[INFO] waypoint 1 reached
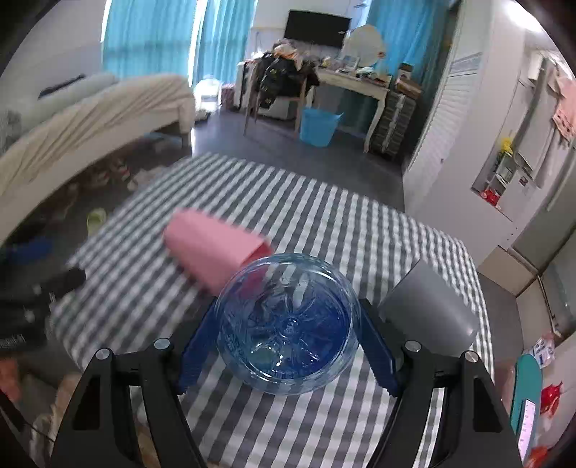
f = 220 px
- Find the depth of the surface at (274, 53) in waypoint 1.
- 1.178 m.
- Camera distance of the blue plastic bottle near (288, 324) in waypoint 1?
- 0.093 m.
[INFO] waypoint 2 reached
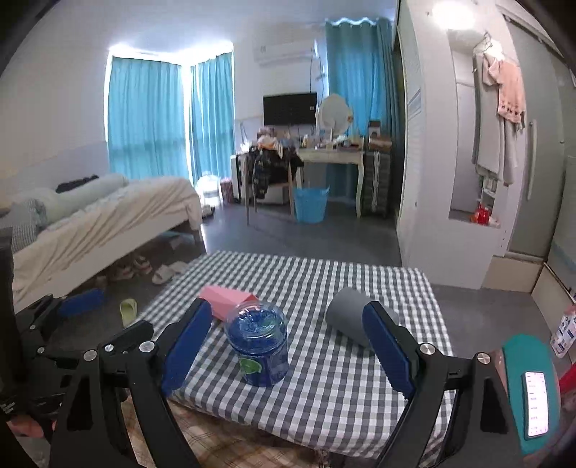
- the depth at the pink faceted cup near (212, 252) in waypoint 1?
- 0.171 m.
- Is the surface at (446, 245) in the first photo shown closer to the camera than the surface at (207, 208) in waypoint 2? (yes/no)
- Yes.
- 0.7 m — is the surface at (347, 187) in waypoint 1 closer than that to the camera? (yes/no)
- No.
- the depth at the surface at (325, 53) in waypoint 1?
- 1.811 m.
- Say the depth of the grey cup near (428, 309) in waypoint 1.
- 0.164 m.
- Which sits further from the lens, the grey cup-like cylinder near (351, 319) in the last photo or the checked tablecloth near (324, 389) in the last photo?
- The grey cup-like cylinder.
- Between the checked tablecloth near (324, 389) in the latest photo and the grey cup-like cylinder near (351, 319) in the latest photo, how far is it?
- 0.111 m.
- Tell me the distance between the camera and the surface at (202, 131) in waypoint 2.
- 3.278 m.
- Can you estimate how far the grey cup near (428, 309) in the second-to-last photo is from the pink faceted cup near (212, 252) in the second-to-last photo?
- 0.194 m.
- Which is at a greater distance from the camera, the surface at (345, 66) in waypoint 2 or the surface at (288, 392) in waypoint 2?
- The surface at (345, 66) in waypoint 2.
